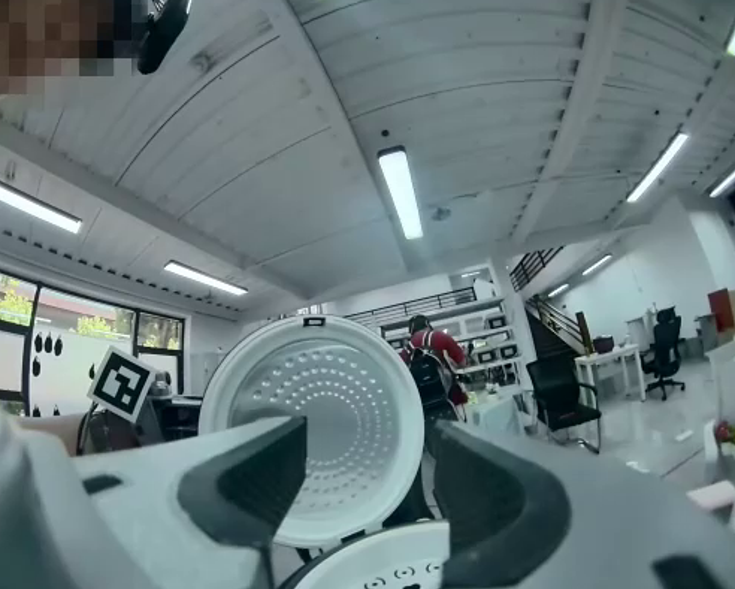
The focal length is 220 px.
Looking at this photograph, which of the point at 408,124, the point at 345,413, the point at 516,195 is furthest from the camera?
the point at 516,195

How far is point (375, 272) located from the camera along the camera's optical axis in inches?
154.68

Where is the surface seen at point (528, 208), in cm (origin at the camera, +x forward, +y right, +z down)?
(255.5, 211.5, -117.3)

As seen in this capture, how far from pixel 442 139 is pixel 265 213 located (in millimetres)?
1805

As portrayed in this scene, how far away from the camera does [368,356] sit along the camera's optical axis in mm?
294

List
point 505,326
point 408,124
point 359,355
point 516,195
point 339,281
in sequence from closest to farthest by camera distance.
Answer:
point 359,355 → point 408,124 → point 516,195 → point 505,326 → point 339,281

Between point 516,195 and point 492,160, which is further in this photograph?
point 516,195

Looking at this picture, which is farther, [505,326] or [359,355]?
[505,326]

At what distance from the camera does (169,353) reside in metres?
3.195

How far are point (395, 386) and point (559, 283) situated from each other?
614.9 cm

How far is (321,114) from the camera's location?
4.418 ft

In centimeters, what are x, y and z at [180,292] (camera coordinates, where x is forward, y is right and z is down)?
(333.8, -331.1, -9.3)

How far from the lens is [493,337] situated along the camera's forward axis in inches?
115.02

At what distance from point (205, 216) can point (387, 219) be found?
190.4cm

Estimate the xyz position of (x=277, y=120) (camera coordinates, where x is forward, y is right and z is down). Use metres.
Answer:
(1.319, -0.623, -1.224)

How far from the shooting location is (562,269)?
402.1cm

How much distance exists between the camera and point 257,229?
2.381 meters

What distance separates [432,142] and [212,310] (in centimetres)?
458.9

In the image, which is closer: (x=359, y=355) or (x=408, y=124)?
(x=359, y=355)

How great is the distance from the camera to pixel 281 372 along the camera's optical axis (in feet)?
0.778

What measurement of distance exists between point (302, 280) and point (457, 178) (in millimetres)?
2777

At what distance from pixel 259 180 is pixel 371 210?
1.170 metres

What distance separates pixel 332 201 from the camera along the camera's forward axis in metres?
2.194
